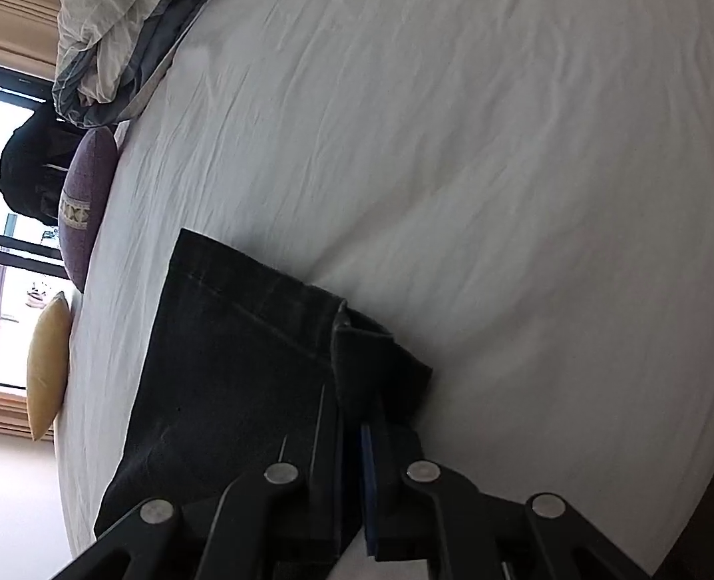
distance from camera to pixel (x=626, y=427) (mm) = 83
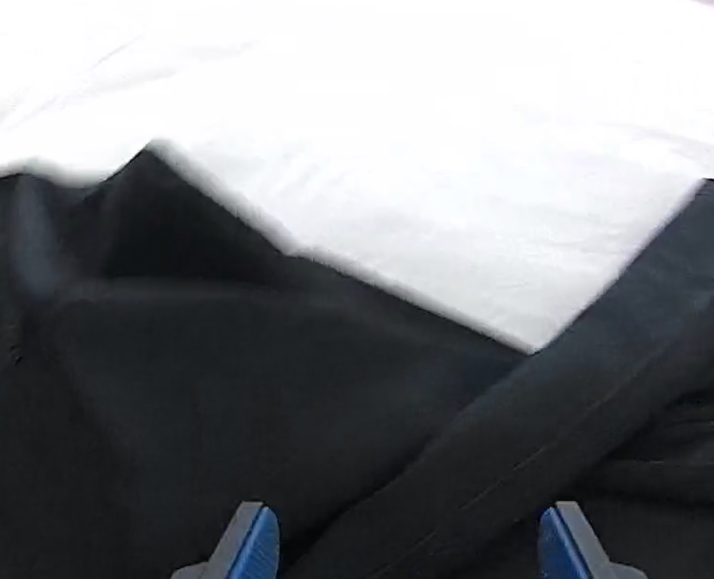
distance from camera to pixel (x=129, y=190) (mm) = 259
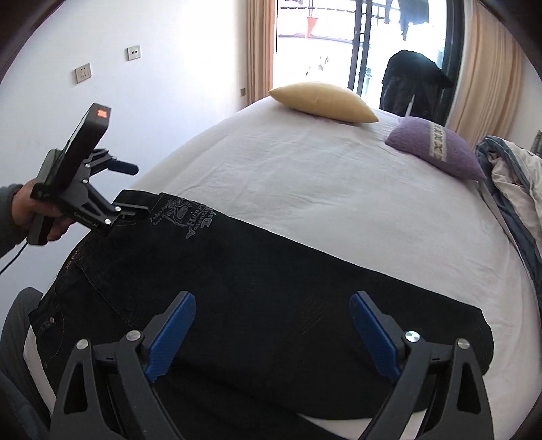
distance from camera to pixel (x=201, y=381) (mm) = 160
